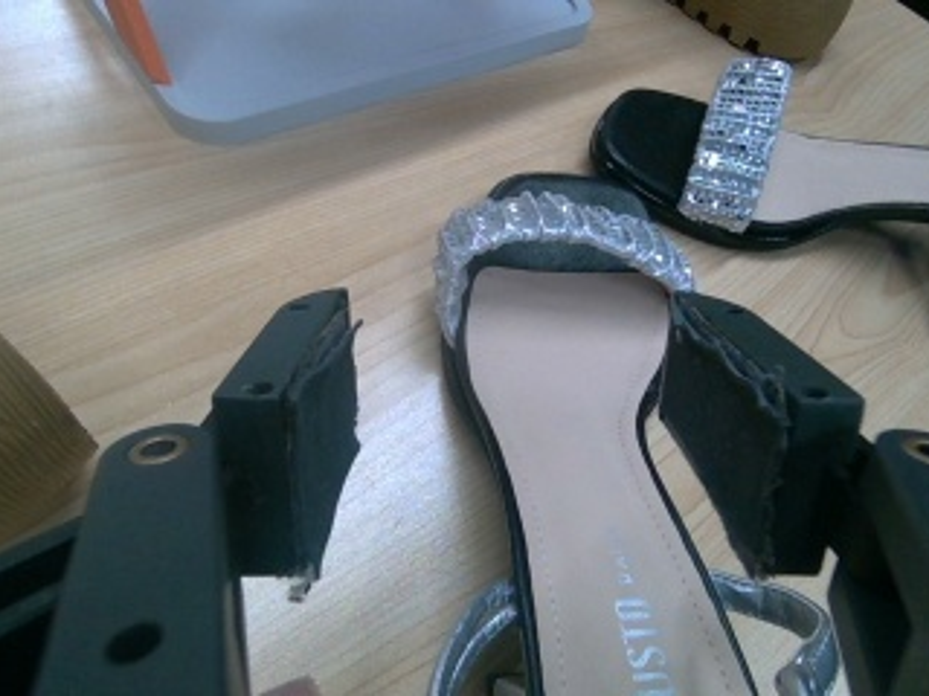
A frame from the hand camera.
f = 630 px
Question: Determine the physical width of the silver strap at pixel (741, 123).
a) 0.047m b) 0.029m
Answer: b

Question: What's the length of the vector from the silver strap at pixel (741, 123) to the beige insole at pixel (567, 329)?
a) 0.030m b) 0.129m c) 0.062m d) 0.267m
Answer: b

Question: What distance is the silver strap at pixel (741, 123) from the camera at?
a) 0.161m b) 0.057m c) 0.096m d) 0.271m
Answer: d

Question: The sparkly-strapped sandal at pixel (561, 274) — depth?
a) 0.145m b) 0.241m c) 0.402m d) 0.087m
Answer: b

